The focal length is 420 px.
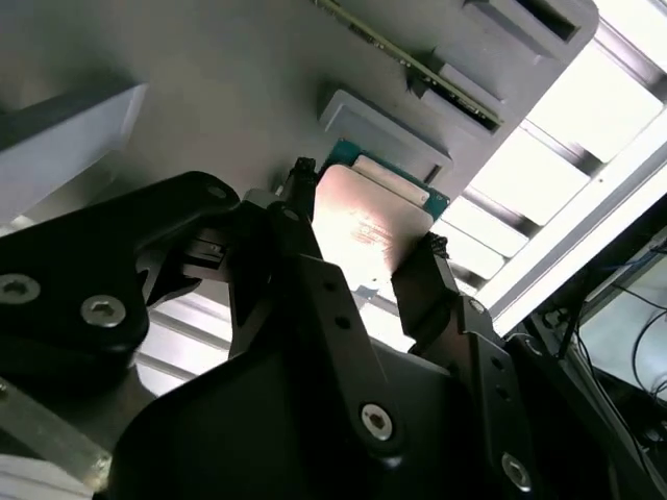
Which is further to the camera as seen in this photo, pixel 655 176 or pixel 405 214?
pixel 655 176

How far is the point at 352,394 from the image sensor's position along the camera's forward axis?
64 mm

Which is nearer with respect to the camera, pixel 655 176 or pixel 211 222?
pixel 211 222

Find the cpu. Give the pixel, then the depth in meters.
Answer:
(370,223), 0.142 meters

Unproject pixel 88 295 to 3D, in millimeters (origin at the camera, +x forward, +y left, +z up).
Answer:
(65, 39, -8)

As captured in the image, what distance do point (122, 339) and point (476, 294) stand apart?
0.676 feet

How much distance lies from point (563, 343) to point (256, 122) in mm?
1019

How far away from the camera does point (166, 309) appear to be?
0.245 meters

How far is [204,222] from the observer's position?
0.327 ft

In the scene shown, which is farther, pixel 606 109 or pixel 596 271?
pixel 596 271

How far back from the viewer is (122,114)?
166 millimetres

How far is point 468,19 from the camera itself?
0.501 feet

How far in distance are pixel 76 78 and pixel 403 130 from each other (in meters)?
0.135

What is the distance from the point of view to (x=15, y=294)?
0.199ft

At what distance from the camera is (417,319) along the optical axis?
0.438 ft

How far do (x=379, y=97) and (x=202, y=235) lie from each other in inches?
4.08

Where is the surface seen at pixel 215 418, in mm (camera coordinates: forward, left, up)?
(60, 17, -25)

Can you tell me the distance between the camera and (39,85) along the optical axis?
170mm
